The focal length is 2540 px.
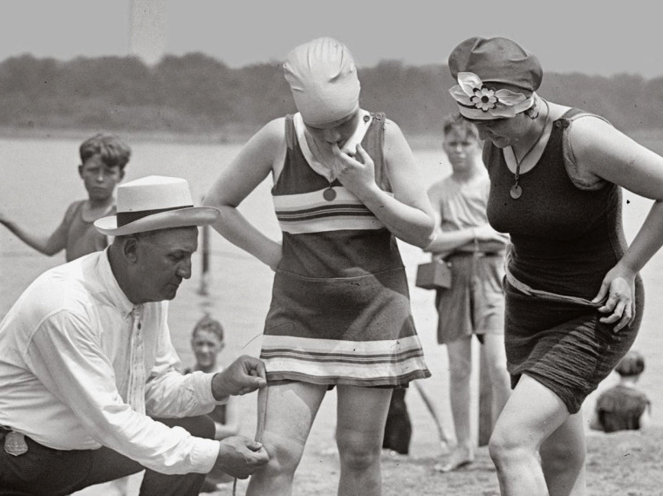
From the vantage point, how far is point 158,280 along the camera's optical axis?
778cm

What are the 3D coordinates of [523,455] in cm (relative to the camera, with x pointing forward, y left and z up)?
(709, -54, -58)

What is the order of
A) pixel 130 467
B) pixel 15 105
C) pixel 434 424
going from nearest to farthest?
pixel 130 467
pixel 434 424
pixel 15 105

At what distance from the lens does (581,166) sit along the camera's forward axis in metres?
7.20

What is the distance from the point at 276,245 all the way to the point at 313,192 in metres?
0.48

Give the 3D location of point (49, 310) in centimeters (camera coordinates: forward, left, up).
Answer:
(770, 86, -19)

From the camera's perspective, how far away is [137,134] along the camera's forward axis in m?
70.7

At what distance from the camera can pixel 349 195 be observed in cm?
800

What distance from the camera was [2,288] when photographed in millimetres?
45380

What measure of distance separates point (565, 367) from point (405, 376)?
0.91 meters

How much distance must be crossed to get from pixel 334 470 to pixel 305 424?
7346 millimetres

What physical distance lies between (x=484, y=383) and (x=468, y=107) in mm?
7713

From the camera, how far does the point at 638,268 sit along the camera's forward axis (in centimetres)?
732

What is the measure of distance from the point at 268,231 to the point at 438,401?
19504 millimetres

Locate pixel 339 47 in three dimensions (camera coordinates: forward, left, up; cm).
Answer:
(802, -3, 63)

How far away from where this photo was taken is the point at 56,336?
7.66m

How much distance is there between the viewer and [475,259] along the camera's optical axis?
14067 mm

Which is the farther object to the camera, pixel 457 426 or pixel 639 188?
pixel 457 426

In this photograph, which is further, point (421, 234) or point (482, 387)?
point (482, 387)

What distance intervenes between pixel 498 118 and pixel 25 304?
1.65 m

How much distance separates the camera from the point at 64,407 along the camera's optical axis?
806 cm

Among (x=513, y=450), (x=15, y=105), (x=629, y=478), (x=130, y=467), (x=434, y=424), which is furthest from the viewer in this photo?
(x=15, y=105)

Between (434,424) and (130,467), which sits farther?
(434,424)
